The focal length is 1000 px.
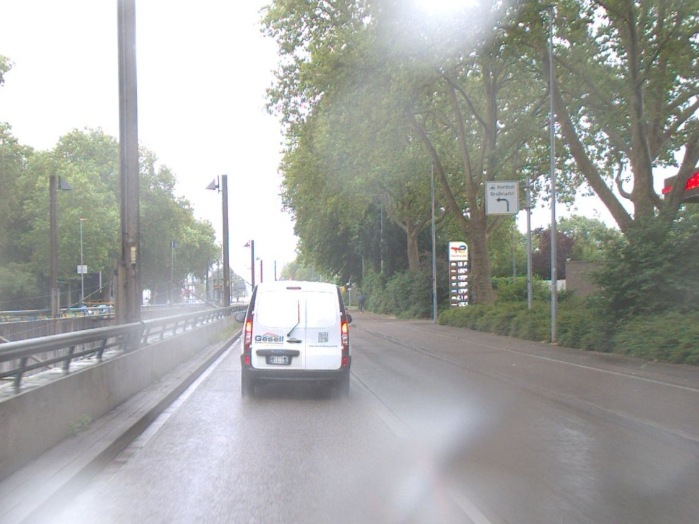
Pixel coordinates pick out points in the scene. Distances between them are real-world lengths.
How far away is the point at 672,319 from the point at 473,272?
27.6m

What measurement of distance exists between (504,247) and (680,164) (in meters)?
39.4

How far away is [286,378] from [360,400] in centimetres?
118

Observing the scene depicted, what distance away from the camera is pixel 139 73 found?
15610 mm

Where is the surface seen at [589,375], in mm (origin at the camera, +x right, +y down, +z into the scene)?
(4443, 2003, 18727)

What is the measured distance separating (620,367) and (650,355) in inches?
114

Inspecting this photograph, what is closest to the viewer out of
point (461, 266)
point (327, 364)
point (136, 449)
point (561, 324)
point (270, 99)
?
point (136, 449)

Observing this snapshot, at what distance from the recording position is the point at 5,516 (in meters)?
6.23

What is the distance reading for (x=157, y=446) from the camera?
10293mm

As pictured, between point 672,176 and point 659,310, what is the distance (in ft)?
47.1

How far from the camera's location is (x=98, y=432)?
998cm

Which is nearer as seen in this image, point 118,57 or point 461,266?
point 118,57

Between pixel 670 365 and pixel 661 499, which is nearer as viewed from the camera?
pixel 661 499

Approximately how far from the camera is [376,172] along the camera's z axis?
65.7 metres

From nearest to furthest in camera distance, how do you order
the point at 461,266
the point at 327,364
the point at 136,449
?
the point at 136,449
the point at 327,364
the point at 461,266

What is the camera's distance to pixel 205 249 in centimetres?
1486

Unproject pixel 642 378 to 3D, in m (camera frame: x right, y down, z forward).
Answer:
(5.09, 1.94, 17.63)

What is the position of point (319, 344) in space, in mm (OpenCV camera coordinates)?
(-459, 1181, 14975)

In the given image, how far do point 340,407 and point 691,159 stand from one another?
892 inches

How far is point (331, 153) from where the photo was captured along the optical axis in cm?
6954

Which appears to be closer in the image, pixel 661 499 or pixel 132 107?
pixel 661 499

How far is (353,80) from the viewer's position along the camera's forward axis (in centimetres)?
3724

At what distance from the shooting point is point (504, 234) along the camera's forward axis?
73823 mm
